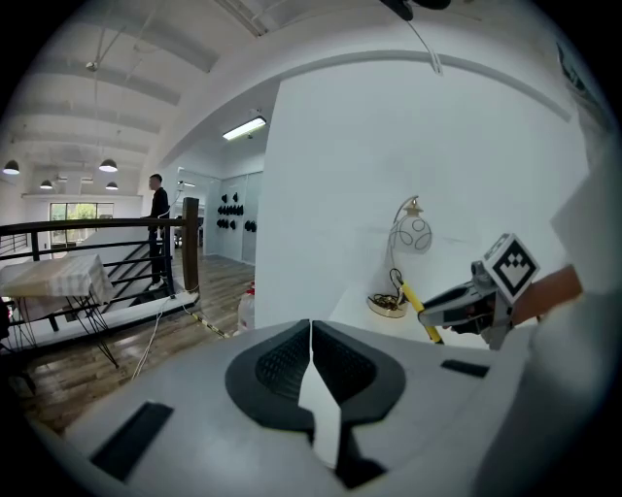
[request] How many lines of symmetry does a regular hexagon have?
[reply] A regular hexagon has six lines of symmetry.
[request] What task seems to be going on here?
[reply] A hand-held gripper device seems to be handling a yellow object near a lamp on a white surface.
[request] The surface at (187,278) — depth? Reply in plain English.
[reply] The estimated depth of the surface at (187,278) from the camera is 59.5 inches.
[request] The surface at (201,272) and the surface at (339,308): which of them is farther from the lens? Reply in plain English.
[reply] Depth comparison of the surface at (201,272) and the surface at (339,308): the farther is the surface at (201,272).
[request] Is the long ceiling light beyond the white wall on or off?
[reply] It is on.
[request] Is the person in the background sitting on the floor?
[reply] No, they are standing.
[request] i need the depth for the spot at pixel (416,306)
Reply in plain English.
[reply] The depth of the spot at pixel (416,306) is 8.2 inches.
